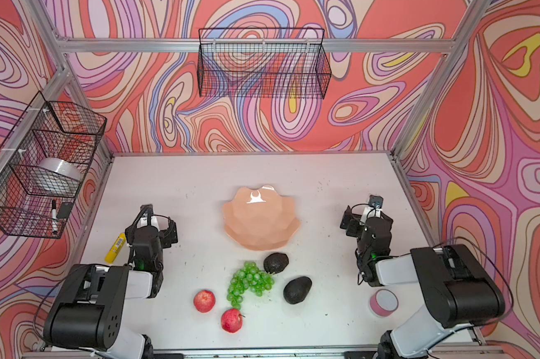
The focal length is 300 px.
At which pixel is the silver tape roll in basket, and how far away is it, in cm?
(51, 171), 70.1 cm
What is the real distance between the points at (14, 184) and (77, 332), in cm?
45.8
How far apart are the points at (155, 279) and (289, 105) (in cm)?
76.1
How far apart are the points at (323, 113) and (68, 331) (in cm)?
102.6
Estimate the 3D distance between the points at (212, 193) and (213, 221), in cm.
12.0
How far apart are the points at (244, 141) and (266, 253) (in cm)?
50.7
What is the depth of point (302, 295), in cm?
82.4
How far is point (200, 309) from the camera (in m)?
0.814
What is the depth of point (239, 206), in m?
1.031
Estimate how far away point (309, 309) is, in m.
0.852
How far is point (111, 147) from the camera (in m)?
1.235
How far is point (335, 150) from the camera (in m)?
1.277
